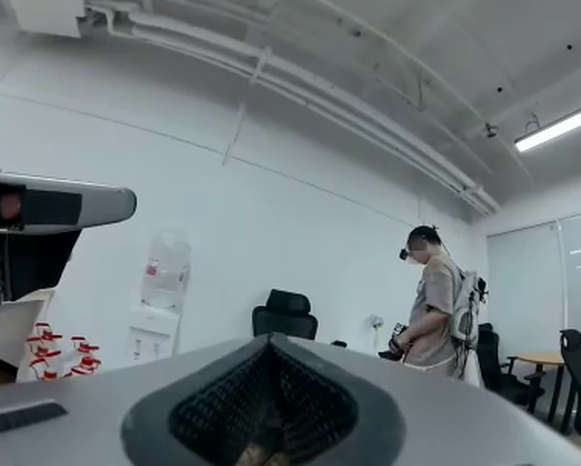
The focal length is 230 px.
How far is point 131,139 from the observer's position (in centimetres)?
150.8

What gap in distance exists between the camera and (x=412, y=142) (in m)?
2.10

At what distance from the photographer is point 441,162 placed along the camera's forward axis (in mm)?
2275

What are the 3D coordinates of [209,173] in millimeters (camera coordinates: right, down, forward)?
(-636, -473, 1740)

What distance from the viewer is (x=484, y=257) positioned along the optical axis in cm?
299.7

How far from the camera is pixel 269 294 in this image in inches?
69.37

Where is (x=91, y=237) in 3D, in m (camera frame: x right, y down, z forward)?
(-1.350, 0.043, 1.281)

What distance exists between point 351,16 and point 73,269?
2.60m

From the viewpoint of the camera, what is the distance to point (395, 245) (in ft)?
8.10

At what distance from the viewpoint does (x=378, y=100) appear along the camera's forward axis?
253.5 cm

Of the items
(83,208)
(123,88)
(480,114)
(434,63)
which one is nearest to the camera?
(83,208)

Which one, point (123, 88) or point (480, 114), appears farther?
point (480, 114)

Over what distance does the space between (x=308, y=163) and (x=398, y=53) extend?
5.555ft

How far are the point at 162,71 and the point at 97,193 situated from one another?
2.42 m

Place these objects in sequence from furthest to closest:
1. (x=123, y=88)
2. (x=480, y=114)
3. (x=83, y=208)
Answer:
1. (x=480, y=114)
2. (x=123, y=88)
3. (x=83, y=208)

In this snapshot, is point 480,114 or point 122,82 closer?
point 122,82

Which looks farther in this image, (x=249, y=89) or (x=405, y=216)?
(x=405, y=216)

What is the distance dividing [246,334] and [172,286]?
656 mm

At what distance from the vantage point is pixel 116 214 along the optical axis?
134 mm

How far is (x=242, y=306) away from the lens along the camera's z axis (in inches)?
65.10

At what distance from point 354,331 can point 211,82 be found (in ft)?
8.83

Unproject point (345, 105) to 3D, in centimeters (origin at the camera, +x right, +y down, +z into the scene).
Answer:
(49.0, -111.4, 186.7)

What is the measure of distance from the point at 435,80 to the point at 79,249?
3.89 meters
